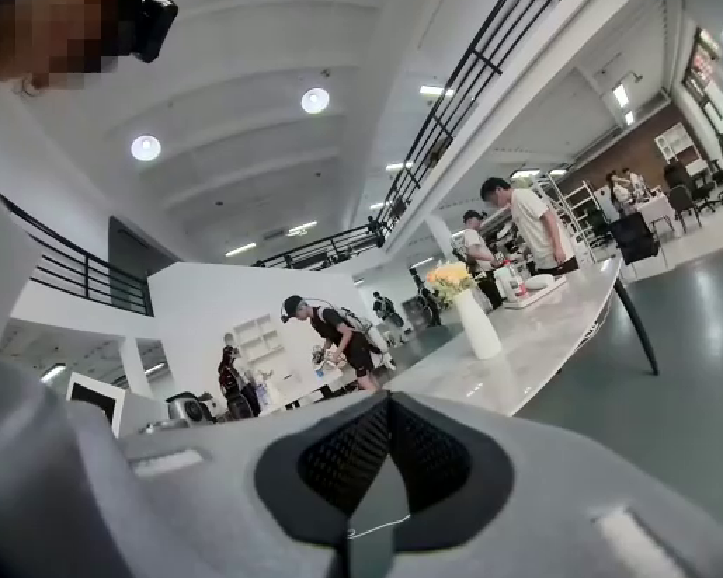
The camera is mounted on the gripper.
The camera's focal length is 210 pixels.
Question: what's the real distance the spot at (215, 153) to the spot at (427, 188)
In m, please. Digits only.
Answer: 5.26

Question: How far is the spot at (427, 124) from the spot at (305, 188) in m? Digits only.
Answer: 4.89

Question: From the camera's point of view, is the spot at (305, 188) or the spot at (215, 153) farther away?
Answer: spot at (305, 188)

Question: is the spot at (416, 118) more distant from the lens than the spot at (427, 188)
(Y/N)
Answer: Y

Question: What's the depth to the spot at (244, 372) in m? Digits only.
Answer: 2.99

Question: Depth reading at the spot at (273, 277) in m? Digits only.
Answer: 3.98

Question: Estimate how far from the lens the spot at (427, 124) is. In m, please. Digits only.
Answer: 3.17

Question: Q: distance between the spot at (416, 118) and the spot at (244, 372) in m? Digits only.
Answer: 7.35

